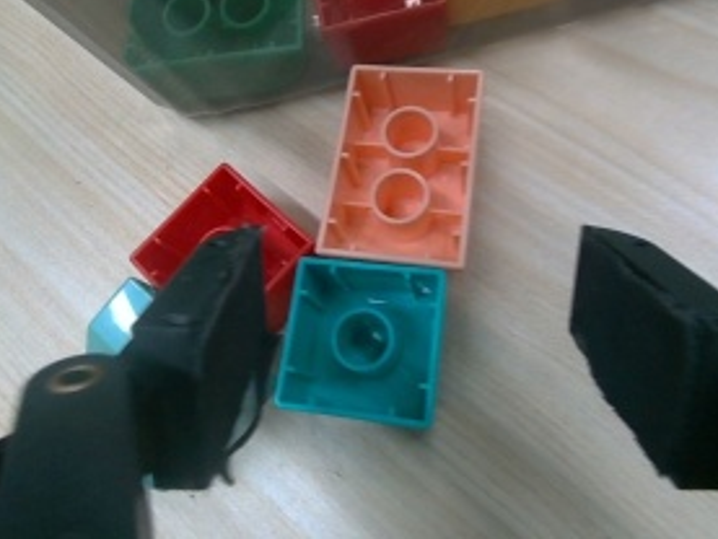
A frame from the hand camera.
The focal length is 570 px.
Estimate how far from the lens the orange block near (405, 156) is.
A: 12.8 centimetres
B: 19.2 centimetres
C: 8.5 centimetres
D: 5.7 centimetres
A

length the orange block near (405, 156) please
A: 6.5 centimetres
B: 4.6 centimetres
B

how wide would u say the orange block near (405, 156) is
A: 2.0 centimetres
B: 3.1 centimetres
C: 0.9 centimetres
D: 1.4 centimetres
B

